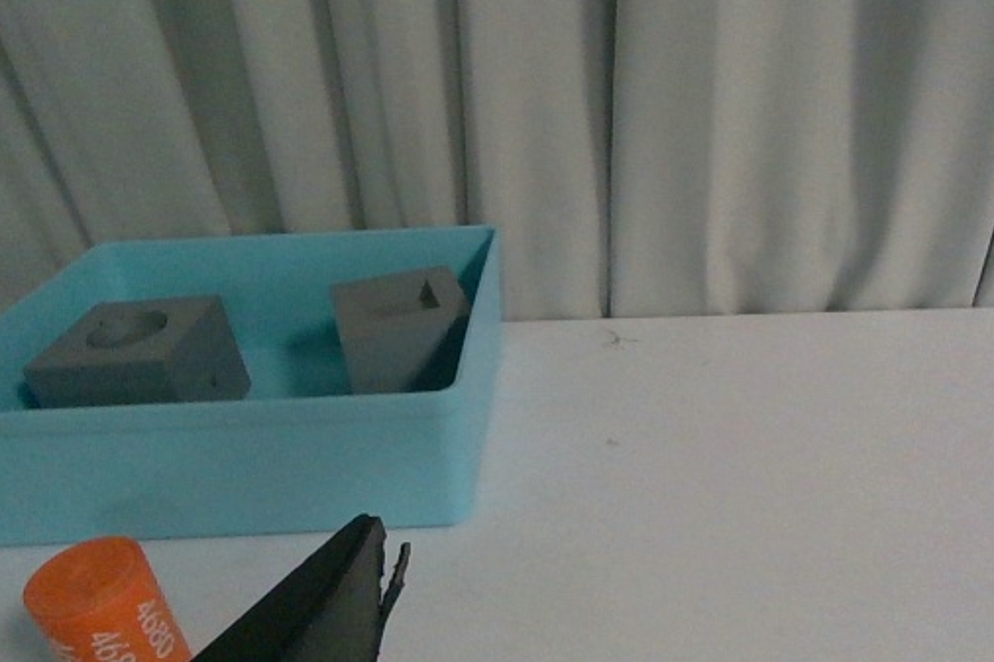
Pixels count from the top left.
**What is the current distance between the fingertips and the orange cylinder? Tell me briefly.**
Around 33.0 centimetres to the orange cylinder.

